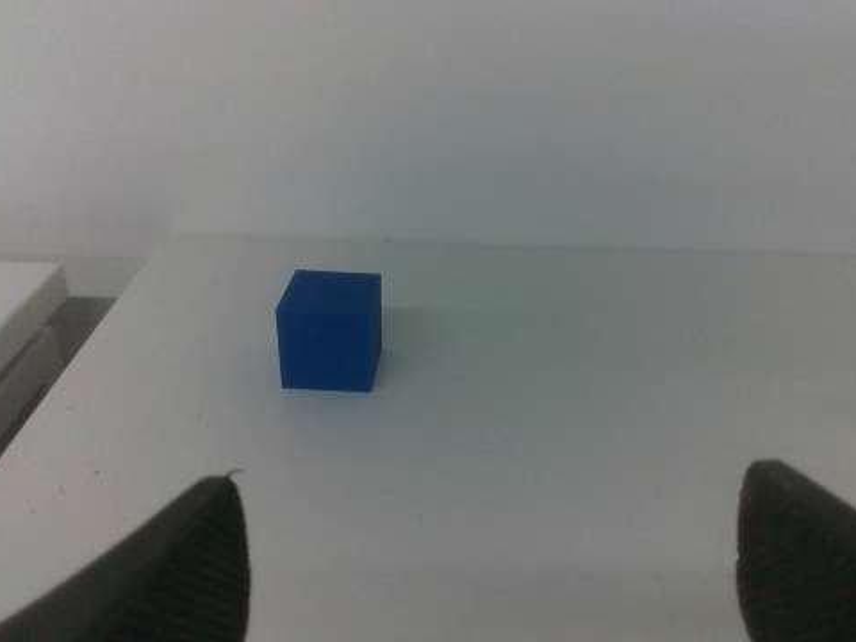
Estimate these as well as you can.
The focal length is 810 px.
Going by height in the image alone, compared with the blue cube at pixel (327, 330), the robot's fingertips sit lower.
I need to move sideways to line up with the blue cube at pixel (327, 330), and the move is 3 inches left.
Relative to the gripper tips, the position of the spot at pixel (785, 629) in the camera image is lower.
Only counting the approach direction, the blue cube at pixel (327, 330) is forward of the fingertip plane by 12 inches.
